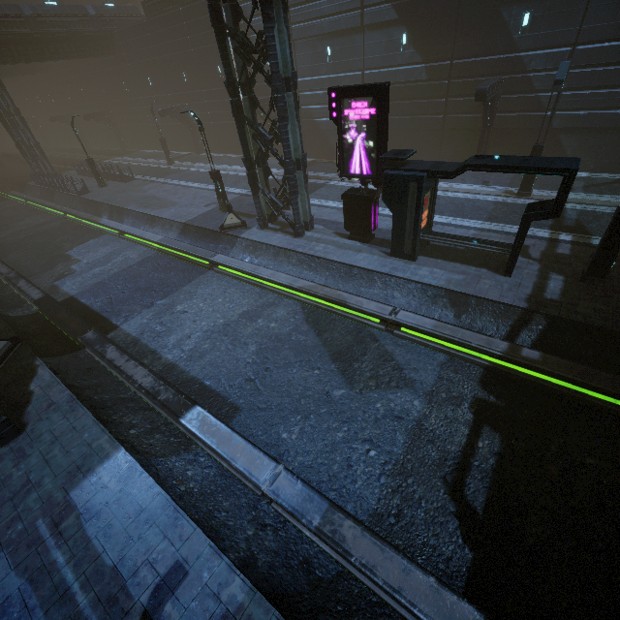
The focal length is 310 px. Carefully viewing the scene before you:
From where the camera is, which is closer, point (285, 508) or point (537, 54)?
point (285, 508)

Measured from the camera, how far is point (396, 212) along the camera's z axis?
39.7 feet

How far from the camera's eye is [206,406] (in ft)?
32.0

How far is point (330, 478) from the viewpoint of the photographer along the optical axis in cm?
765

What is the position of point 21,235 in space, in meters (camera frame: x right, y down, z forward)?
(-22.73, -5.85, 24.45)

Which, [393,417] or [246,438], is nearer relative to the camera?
[246,438]

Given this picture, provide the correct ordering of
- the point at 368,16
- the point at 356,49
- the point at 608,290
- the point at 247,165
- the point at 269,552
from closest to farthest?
the point at 269,552, the point at 608,290, the point at 247,165, the point at 368,16, the point at 356,49

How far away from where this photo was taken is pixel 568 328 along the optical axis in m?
9.42

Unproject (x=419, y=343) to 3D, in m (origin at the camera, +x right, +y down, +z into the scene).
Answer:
(3.78, 1.15, 10.65)

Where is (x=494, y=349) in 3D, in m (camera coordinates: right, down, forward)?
(5.51, 1.17, 9.25)

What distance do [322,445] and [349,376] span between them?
7.98ft

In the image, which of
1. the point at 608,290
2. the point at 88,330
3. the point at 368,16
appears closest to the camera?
the point at 608,290

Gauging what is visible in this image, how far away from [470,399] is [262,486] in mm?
6138

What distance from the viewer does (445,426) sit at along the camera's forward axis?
8.33 metres

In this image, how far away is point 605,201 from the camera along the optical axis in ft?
49.0

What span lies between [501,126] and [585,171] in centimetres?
552

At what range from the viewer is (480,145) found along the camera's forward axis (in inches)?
791

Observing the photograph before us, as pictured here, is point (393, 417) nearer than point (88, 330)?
Yes

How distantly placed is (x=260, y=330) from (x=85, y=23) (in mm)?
41868

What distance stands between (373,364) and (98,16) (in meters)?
46.3

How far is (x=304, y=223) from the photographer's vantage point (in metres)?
16.1

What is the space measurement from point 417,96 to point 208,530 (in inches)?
1005

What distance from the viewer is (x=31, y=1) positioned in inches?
1752
